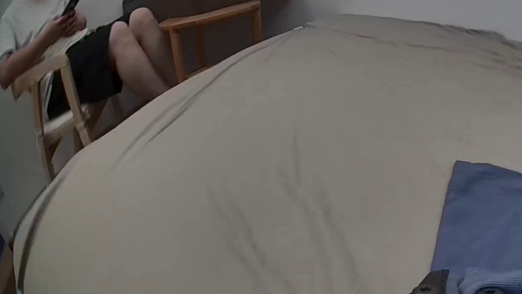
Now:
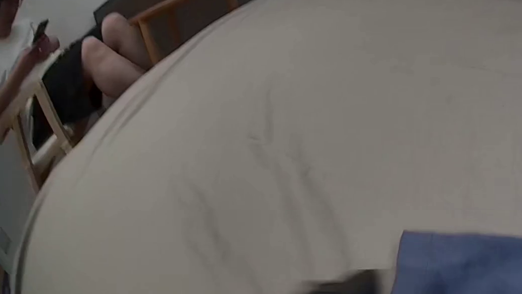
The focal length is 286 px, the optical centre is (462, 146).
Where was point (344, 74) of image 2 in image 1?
[359, 135]
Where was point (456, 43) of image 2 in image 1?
[452, 116]
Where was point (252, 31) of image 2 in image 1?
[279, 72]
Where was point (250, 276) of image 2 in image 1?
[283, 279]
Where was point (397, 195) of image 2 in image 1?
[393, 237]
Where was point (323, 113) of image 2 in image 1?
[342, 166]
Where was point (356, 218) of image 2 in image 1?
[363, 249]
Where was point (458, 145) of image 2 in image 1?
[441, 206]
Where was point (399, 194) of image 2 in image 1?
[395, 236]
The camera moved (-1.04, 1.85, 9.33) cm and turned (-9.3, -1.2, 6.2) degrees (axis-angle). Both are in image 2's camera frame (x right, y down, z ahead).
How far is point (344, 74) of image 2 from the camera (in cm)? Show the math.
Same point in image 1: (359, 135)
Lens distortion: too large to triangulate
Depth ≈ 32.3 cm
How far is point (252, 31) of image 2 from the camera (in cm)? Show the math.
Same point in image 1: (279, 72)
Lens distortion: too large to triangulate
Depth ≈ 45.1 cm
